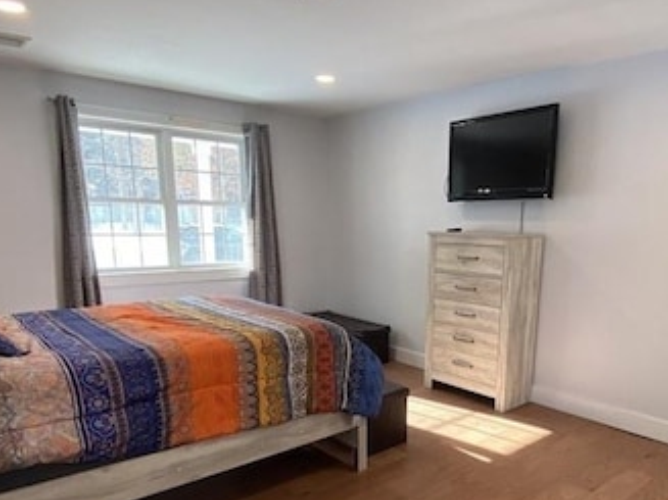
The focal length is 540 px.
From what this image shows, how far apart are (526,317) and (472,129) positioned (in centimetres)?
151

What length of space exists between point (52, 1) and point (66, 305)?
7.56 feet

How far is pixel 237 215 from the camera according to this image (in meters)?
5.54

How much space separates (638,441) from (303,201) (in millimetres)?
3943

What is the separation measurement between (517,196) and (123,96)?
323 centimetres

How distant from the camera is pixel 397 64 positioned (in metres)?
3.79

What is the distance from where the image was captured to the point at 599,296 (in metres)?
3.47

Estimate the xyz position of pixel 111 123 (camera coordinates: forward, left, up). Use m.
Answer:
(4.87, 1.75, 0.97)

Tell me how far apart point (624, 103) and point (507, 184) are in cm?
92

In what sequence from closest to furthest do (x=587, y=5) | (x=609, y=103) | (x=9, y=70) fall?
(x=587, y=5) < (x=609, y=103) < (x=9, y=70)

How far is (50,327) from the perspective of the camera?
2852 millimetres

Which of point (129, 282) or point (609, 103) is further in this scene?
point (129, 282)

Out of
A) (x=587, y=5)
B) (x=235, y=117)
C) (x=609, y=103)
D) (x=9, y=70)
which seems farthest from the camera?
(x=235, y=117)

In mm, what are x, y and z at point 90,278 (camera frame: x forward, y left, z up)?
(4510, 1852, -271)

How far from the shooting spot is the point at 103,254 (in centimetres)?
483

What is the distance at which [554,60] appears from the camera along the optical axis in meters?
3.53

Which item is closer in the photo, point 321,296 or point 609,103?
point 609,103

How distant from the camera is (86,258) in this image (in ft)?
14.8

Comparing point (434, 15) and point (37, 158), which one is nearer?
point (434, 15)

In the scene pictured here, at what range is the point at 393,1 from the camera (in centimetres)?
271

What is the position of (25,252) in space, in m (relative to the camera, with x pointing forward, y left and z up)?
(4.42, 2.25, -0.07)

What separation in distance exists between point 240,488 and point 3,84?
3.38m

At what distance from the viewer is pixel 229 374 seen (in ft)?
7.95
